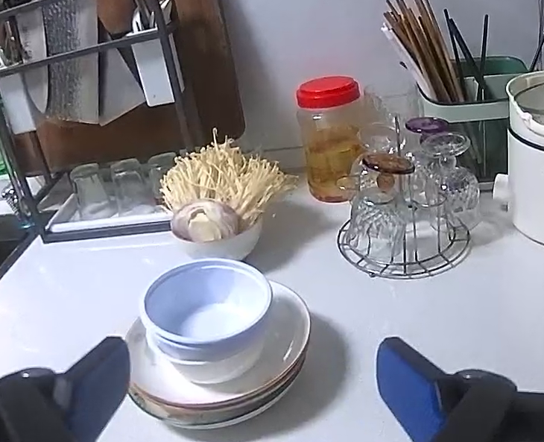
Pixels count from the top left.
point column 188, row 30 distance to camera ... 78.3cm
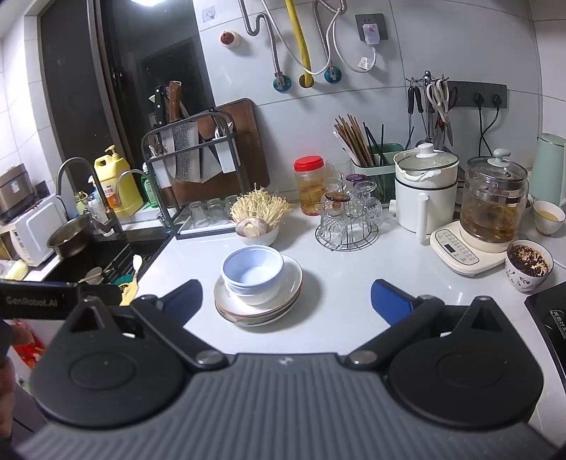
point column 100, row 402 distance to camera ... 3.2cm
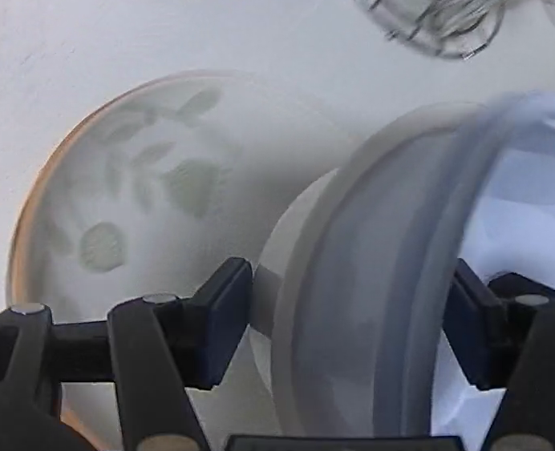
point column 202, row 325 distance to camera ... 11.3cm
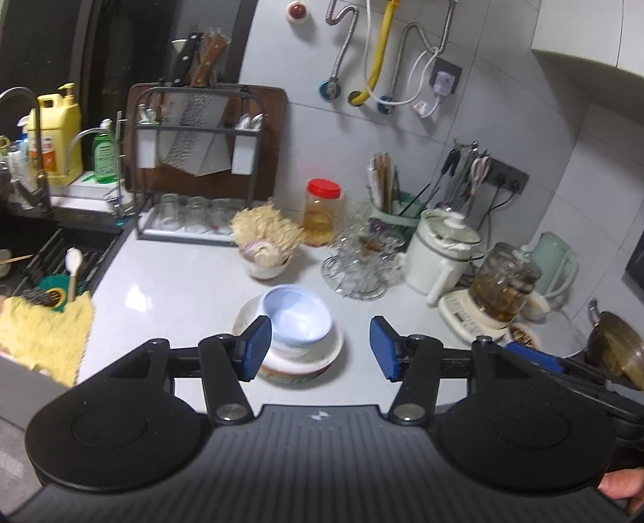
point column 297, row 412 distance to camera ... 6.0cm
